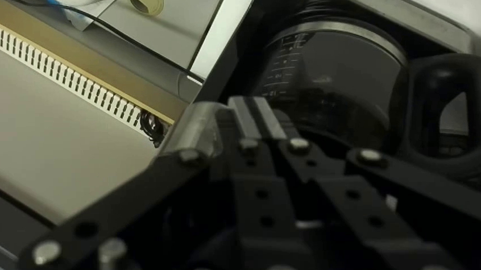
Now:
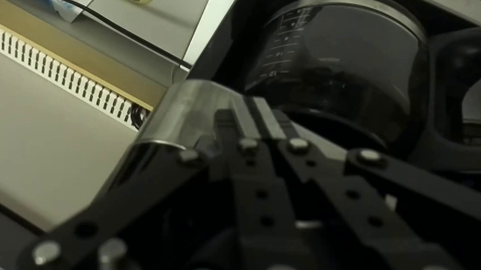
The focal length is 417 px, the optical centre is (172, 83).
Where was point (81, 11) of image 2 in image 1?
[92, 21]
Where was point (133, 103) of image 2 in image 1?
[142, 109]
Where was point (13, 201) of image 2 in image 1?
[31, 200]
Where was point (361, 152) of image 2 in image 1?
on the gripper
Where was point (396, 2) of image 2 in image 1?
[382, 29]
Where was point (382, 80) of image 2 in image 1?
[367, 100]
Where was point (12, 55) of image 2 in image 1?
[28, 63]
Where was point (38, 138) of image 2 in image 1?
[53, 142]
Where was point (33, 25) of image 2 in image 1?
[48, 34]
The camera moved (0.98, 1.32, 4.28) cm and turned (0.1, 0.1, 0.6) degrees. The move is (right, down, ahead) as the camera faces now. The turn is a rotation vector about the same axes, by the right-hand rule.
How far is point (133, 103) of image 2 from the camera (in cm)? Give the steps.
In image 1: (142, 109)
Lens distortion: small
Corrected for the turn = (142, 109) rotated by (-0.1, -0.1, -0.6) degrees = (142, 110)
Parallax in x = 142 − 133 = 9 px, too small to triangulate
Depth ≈ 62.4 cm
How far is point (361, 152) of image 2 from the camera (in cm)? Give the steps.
In image 1: it moves with the camera, so can't triangulate
Depth ≈ 12.5 cm
